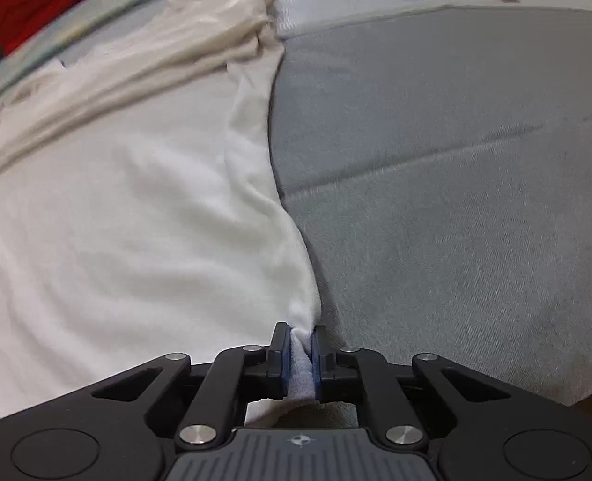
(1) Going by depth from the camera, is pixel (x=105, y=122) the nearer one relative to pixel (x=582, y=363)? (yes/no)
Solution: no
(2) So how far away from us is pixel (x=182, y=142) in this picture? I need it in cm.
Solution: It's roughly 26.5 cm from the lens.
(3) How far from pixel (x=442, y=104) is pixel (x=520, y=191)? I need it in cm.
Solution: I get 9.1 cm.
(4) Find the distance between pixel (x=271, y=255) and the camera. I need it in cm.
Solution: The camera is 20.2 cm from pixel (x=271, y=255).
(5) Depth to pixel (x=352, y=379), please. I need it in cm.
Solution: About 8.9 cm.
